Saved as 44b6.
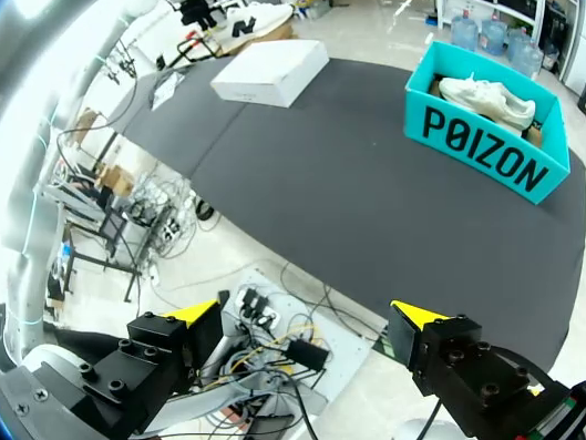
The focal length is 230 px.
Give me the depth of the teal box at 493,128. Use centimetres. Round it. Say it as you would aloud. thirty centimetres
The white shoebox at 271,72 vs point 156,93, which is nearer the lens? the white shoebox at 271,72
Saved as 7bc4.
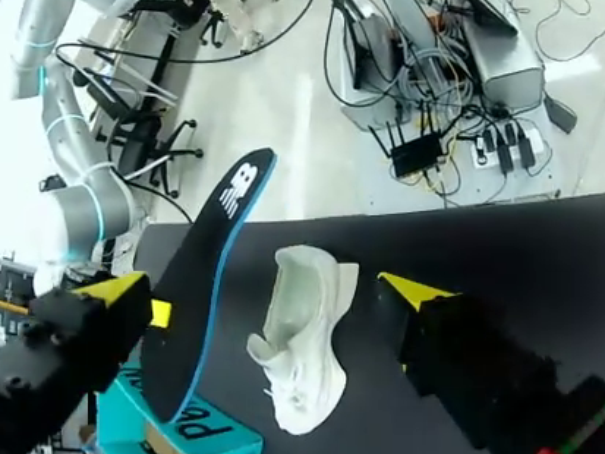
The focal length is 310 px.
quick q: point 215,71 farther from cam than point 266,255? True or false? true
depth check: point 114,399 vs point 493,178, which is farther point 493,178
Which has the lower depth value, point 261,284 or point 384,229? point 384,229
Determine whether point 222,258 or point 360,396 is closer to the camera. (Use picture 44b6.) point 360,396
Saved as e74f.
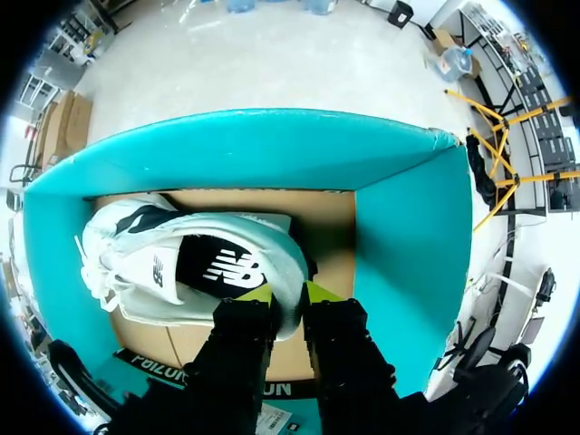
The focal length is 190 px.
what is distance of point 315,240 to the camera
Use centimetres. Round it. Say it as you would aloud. twenty centimetres
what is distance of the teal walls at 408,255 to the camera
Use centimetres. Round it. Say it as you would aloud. eleven centimetres
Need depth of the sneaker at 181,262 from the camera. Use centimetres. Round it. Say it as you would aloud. fifteen centimetres
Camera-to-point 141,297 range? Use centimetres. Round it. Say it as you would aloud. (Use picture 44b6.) one hundred seventy-three centimetres
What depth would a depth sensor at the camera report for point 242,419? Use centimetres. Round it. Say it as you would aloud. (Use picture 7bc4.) fifty centimetres
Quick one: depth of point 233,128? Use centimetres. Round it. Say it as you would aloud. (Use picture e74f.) six centimetres
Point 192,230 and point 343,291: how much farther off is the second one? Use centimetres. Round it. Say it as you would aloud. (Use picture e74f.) ten centimetres
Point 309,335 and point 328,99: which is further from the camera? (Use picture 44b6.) point 309,335
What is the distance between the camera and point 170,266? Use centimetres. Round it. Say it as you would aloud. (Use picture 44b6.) one hundred seventy centimetres
